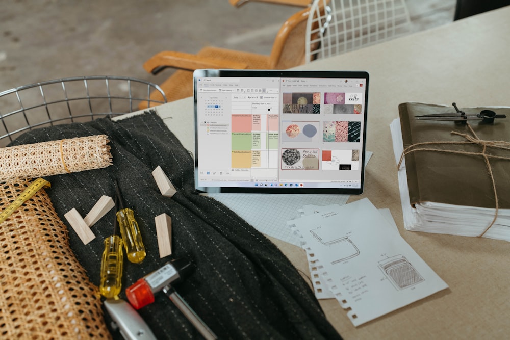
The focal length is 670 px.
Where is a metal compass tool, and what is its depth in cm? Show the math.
Position in the image: (462, 116)
Edge pixels: (414, 117), (505, 116)
Size in the image = sqrt((505 - 414)^2 + (117 - 116)^2) = 91 px
Physical size: about 15.0 cm
Depth = focal length * physical size / size in the image = 670 * 15.0 / 91 = 110.4 cm
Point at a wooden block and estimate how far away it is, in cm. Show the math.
Position in the image: (164, 234)
Edge pixels: (163, 213), (165, 256)
Size in the image = sqrt((165 - 163)^2 + (256 - 213)^2) = 43 px
Physical size: about 6.3 cm
Depth = focal length * physical size / size in the image = 670 * 6.3 / 43 = 98.2 cm
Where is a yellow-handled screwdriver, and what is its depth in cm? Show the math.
Position in the image: (111, 265)
Edge pixels: (109, 297), (116, 200)
Size in the image = sqrt((116 - 109)^2 + (297 - 200)^2) = 97 px
Physical size: about 13.7 cm
Depth = focal length * physical size / size in the image = 670 * 13.7 / 97 = 94.6 cm
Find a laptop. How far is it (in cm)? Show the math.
Position in the image: (280, 130)
Edge pixels: (195, 130), (364, 132)
Size in the image = sqrt((364 - 195)^2 + (132 - 130)^2) = 169 px
Physical size: about 26.5 cm
Depth = focal length * physical size / size in the image = 670 * 26.5 / 169 = 105.1 cm
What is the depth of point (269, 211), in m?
1.062
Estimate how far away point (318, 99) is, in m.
1.034
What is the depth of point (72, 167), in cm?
107.3
